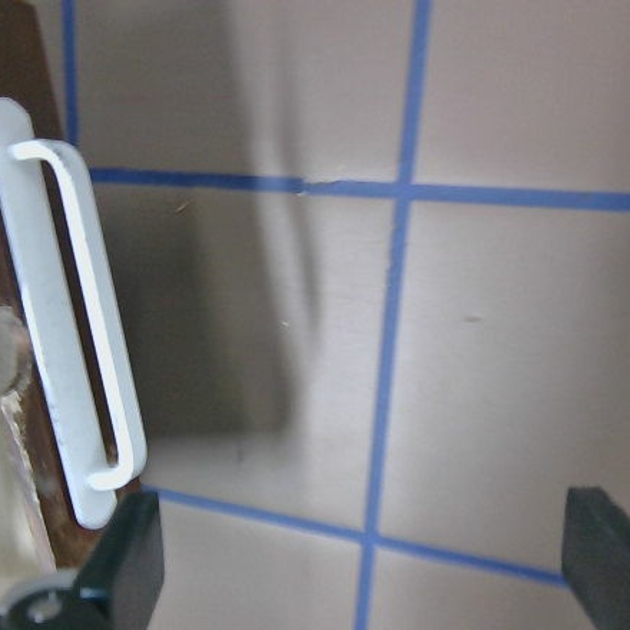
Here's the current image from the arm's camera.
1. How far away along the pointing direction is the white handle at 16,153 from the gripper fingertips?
About 15.4cm, forward only.
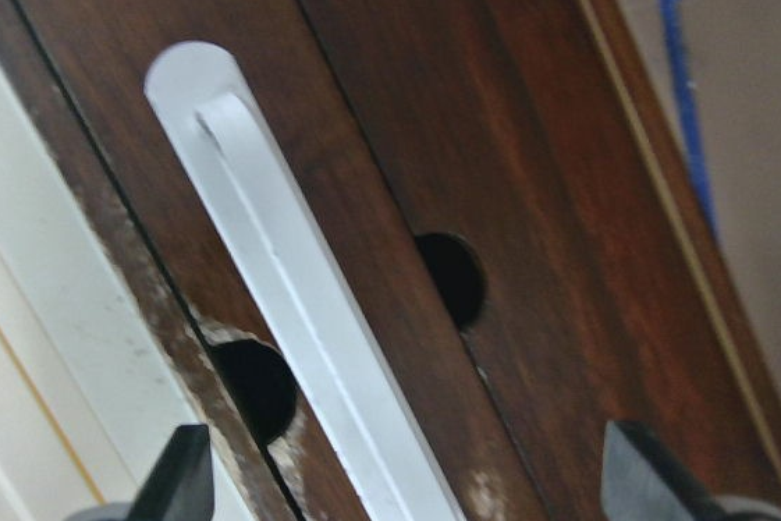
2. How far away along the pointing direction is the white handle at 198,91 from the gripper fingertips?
About 6.0cm, forward only.
